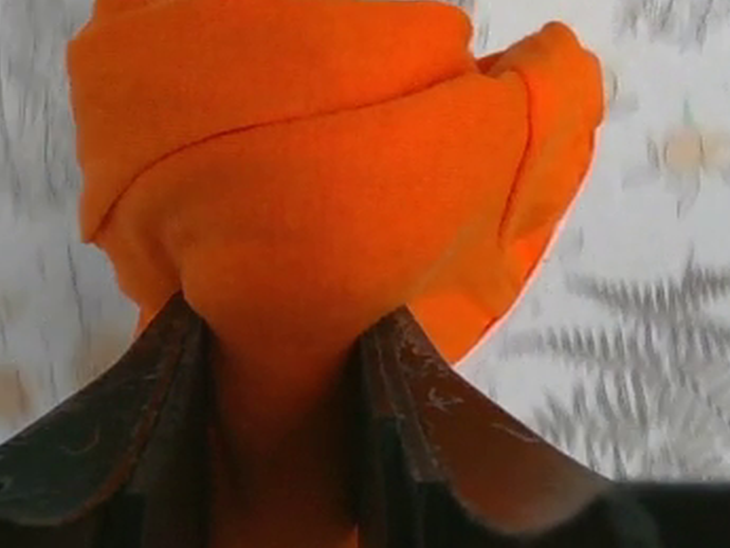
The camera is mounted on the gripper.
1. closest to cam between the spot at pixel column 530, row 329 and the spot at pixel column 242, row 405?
The spot at pixel column 242, row 405
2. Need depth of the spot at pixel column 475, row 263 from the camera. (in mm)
136 mm
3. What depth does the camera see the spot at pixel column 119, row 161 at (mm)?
116 mm
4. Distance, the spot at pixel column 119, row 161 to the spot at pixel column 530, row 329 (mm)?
182 mm
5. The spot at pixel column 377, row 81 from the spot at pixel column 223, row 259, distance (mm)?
30 mm
